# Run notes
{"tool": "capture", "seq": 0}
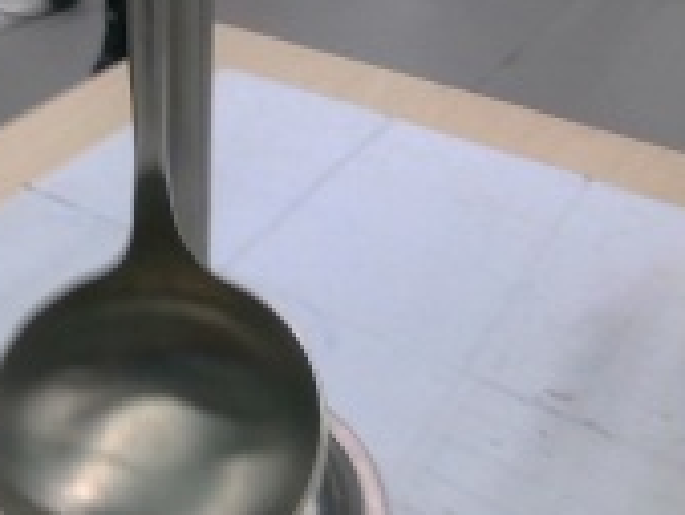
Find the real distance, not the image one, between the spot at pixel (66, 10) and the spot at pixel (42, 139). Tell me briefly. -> Looks like 191.3 cm.
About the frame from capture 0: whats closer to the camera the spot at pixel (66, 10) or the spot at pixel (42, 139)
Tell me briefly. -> The spot at pixel (42, 139) is the nearer one.
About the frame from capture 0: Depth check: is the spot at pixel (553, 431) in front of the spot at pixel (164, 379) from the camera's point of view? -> no
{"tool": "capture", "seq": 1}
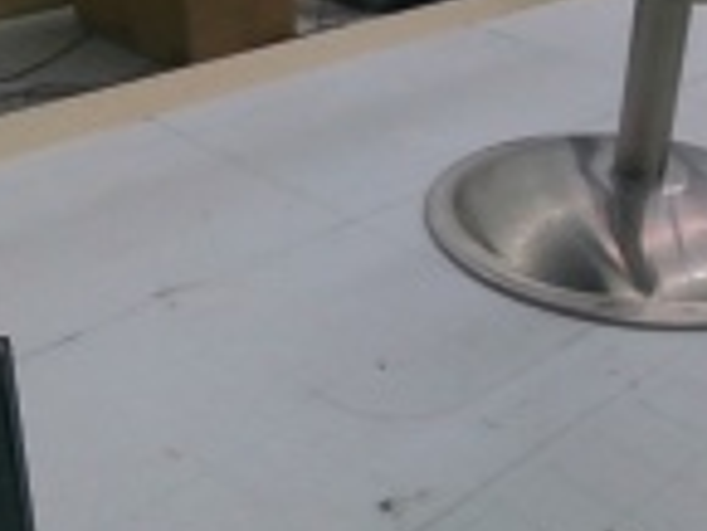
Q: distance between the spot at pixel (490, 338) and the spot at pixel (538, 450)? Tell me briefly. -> Straight line: 5.2 cm.
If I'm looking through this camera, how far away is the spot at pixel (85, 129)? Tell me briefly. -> Roughly 45.0 cm from the viewpoint.
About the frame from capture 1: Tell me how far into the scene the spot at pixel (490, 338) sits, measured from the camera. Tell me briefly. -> The camera is 31.2 cm from the spot at pixel (490, 338).
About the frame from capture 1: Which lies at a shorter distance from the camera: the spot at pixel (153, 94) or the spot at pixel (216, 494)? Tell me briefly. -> Closer: the spot at pixel (216, 494)
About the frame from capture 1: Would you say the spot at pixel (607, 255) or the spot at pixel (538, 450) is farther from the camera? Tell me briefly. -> The spot at pixel (607, 255) is more distant.
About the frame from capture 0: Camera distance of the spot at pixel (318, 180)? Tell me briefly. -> 50.2 cm or so.
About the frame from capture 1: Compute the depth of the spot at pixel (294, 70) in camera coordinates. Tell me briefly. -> Approximately 51.6 cm.
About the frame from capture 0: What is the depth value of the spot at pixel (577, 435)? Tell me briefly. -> About 36.6 cm from the camera.
